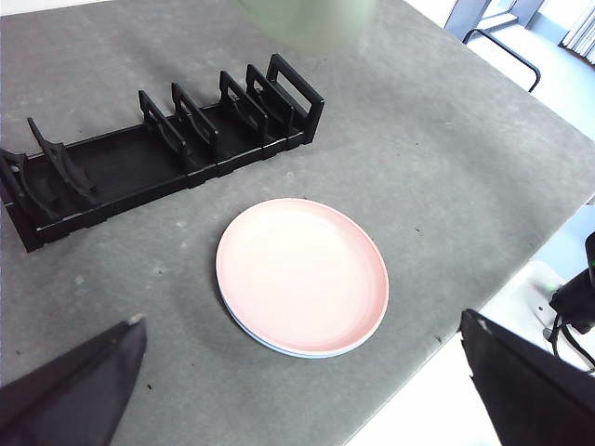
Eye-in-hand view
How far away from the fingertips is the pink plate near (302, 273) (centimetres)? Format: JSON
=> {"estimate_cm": 38.5}
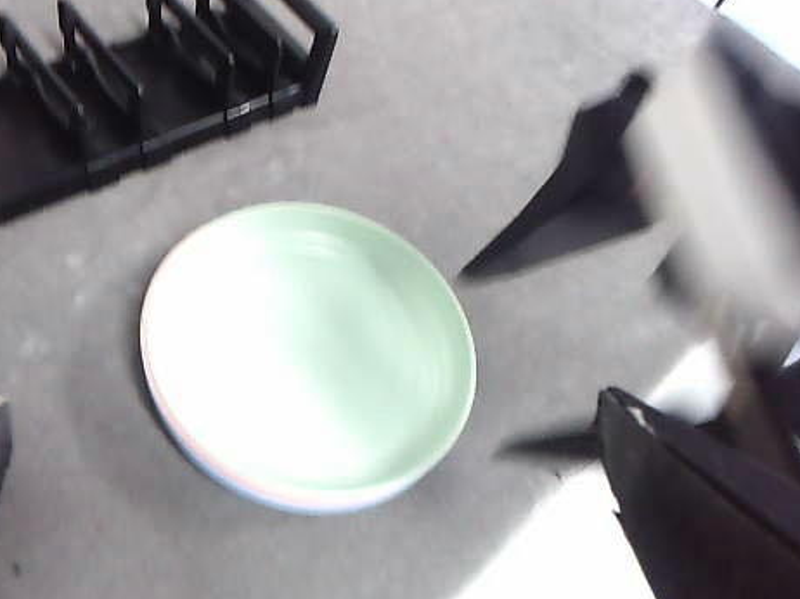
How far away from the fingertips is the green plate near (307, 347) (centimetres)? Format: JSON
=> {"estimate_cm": 39.3}
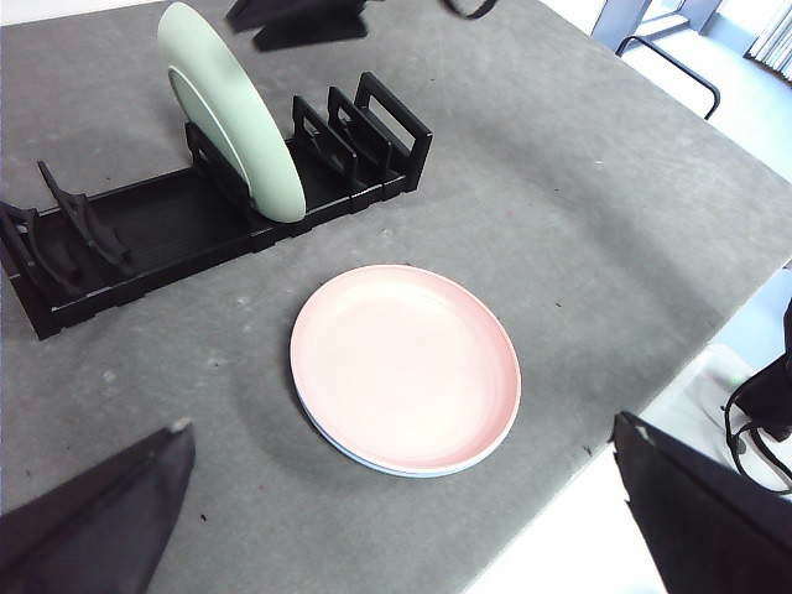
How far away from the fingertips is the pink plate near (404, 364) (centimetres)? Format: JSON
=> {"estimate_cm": 38.5}
